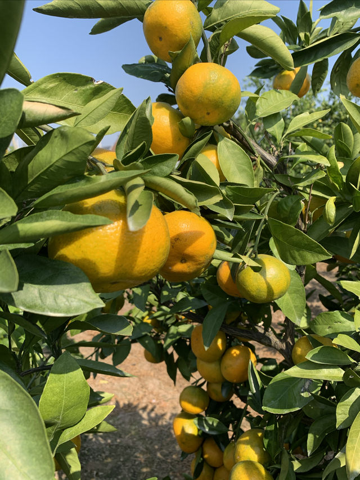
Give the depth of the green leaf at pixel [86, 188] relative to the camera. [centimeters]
It's about 36 centimeters away.

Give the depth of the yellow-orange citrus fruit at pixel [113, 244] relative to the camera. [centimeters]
It's about 39 centimeters away.

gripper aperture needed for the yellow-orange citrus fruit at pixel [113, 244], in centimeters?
That'd be about 7 centimeters.

